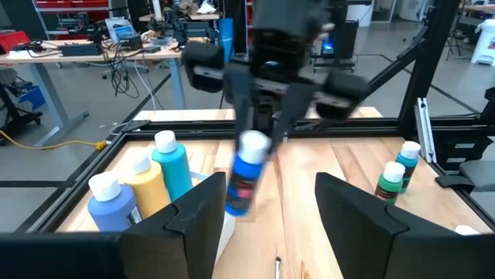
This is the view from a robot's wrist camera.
**For a two-finger grasp, how wide is the white cap at (104, 183)? (in cm) Roughly is fine. Tell me briefly.**
To fit around the white cap at (104, 183), the fingers should spread 3 cm.

